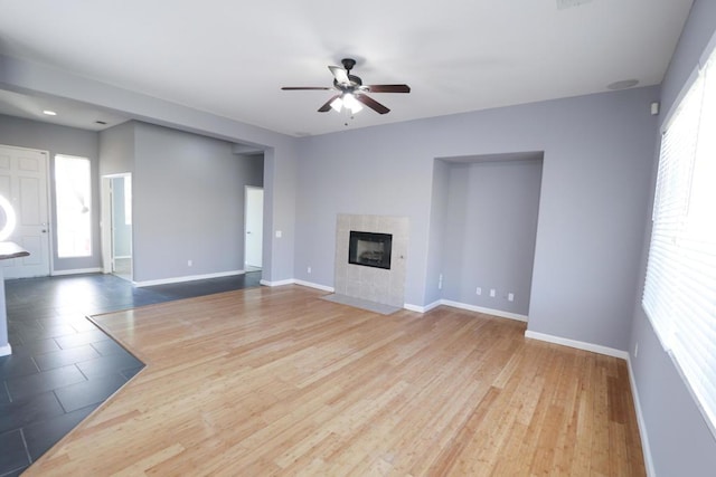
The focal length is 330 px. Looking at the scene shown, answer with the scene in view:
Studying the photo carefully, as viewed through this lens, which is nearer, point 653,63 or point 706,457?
point 706,457

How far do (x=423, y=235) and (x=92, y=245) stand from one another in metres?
6.99

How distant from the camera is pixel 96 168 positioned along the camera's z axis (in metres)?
6.93

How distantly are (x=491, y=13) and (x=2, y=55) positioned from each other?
15.4 ft

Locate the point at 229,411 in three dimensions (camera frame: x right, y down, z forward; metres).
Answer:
(-0.95, 1.28, 2.42)

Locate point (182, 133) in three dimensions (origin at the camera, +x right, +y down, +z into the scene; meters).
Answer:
(-3.39, -2.04, 6.34)

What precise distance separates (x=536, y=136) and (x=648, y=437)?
3.28 m

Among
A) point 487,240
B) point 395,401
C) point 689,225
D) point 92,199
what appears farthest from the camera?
point 92,199

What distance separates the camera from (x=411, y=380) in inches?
118

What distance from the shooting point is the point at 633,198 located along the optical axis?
354cm

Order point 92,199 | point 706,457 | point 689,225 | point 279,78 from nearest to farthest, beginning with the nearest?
1. point 706,457
2. point 689,225
3. point 279,78
4. point 92,199

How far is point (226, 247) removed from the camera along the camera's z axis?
7281 millimetres

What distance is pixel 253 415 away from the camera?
2.39 m

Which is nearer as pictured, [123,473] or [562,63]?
[123,473]

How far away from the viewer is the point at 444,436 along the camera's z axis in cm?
225

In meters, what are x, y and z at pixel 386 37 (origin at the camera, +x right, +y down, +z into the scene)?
(0.24, -1.71, 2.79)

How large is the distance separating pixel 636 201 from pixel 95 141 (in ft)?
30.5

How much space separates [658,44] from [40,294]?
27.4ft

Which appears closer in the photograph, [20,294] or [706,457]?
[706,457]

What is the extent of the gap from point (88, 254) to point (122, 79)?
4.86m

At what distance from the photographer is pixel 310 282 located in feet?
21.7

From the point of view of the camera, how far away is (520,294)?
16.0ft

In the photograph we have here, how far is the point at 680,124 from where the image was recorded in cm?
226
